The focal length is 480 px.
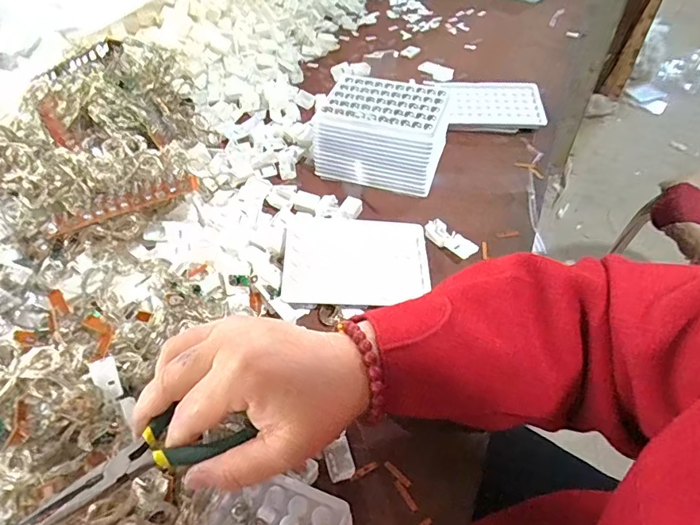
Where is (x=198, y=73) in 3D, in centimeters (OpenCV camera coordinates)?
(-20.8, -26.0, 65.9)

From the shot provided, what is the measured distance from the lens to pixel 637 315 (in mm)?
295

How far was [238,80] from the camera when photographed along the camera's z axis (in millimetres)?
643

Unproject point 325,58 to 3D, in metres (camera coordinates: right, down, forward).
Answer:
(-0.037, -0.313, 0.734)

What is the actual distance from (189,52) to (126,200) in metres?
0.363

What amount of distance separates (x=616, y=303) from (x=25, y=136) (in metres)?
0.529

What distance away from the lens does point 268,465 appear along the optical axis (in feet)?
0.794

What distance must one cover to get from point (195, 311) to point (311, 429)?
17.4cm

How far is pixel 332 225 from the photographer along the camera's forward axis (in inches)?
18.31

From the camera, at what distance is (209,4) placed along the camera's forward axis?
0.679m

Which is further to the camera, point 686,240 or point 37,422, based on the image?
point 686,240

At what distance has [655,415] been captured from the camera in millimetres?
283

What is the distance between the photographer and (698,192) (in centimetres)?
93.0

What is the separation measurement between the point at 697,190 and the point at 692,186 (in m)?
0.011

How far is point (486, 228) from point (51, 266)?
39.9 cm

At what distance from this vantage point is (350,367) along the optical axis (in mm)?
268

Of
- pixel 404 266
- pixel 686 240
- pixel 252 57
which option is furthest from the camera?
pixel 686 240

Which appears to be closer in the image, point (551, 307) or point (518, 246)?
point (551, 307)

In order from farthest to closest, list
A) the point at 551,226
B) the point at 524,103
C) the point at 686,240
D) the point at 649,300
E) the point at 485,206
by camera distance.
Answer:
the point at 551,226 → the point at 686,240 → the point at 524,103 → the point at 485,206 → the point at 649,300

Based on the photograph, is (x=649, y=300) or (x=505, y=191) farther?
(x=505, y=191)

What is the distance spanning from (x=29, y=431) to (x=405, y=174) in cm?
38.7

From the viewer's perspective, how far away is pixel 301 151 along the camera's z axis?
0.563m

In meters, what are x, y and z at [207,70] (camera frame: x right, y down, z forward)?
(-0.196, -0.263, 0.658)
